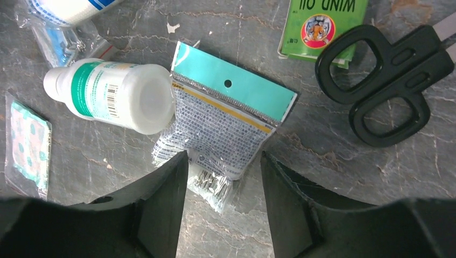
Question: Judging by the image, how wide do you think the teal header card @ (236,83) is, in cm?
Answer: 1.9 cm.

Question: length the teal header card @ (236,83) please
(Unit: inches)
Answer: 3.1 in.

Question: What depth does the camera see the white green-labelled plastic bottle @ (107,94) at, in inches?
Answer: 5.5 in.

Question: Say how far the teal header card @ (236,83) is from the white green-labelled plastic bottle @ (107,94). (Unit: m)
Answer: 0.078 m.

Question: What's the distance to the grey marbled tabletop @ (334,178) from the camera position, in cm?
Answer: 13.8 cm.

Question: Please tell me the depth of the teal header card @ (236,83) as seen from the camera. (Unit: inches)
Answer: 5.6 in.

